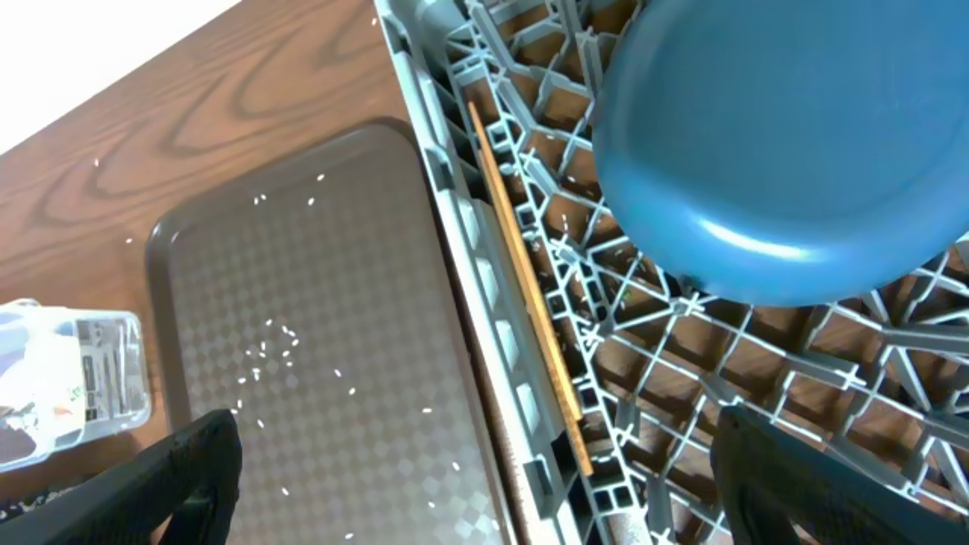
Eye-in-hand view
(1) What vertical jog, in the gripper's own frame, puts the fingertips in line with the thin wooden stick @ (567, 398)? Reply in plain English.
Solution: Move 142 mm down.
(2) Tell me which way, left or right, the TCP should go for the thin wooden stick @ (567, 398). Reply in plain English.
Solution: Right, as far as I can tell.
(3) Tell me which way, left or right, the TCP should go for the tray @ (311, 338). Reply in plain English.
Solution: Left, as far as I can tell.
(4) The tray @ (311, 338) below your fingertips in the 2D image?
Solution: No.
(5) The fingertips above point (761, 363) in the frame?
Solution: No.
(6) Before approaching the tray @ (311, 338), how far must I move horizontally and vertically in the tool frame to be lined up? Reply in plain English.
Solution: Go 146 mm left and 156 mm down.
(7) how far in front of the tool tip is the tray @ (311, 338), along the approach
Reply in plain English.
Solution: That'd be 285 mm.
